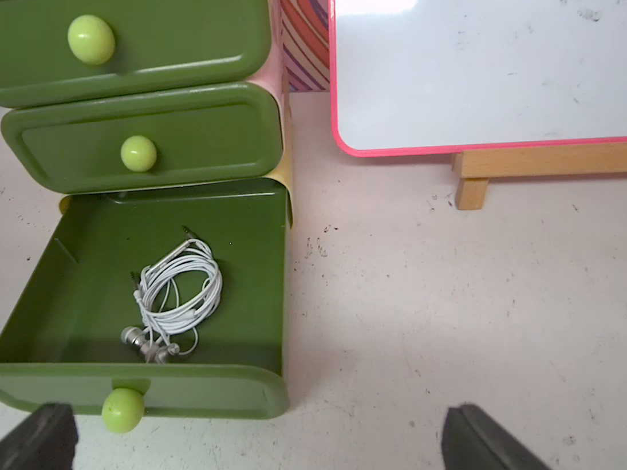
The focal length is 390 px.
For this image, determine the depth of the wooden easel at pixel column 597, row 160. Use millimeters. Digits only. 331
What's the distance to the bottom drawer at pixel column 91, row 281 from the camera position? Use millimeters. Digits only. 327
If I'm looking through this camera, how far away is the pink-rimmed whiteboard at pixel column 567, row 14? Use millimeters. Digits only. 301
Camera distance of the stowed white earphones at pixel column 180, row 291? Use millimeters. Digits only. 318
Distance of the surface at column 57, row 232 from the lens? Use millimeters. Digits only. 306
Is the surface at column 26, row 394 at a shallower depth than the surface at column 52, row 19? Yes or no? No
